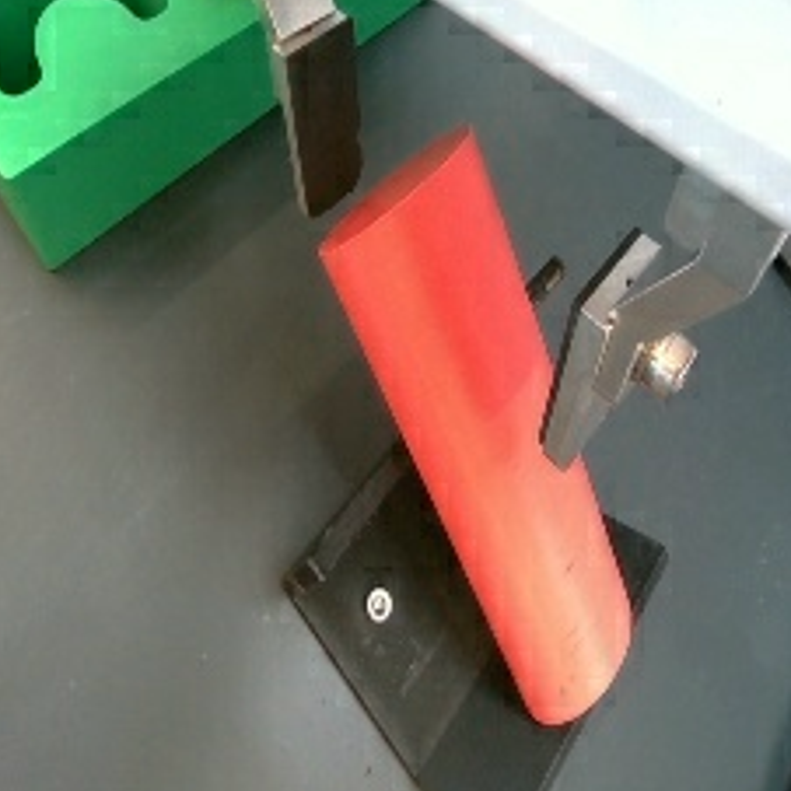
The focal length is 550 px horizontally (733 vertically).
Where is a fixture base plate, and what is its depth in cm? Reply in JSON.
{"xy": [411, 617], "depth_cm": 22.1}
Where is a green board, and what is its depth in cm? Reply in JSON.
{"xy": [106, 110], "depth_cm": 18.3}
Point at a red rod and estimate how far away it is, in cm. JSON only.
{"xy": [470, 400], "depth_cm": 15.4}
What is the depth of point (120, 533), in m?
0.201
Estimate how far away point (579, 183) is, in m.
0.313
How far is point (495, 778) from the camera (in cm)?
19.8
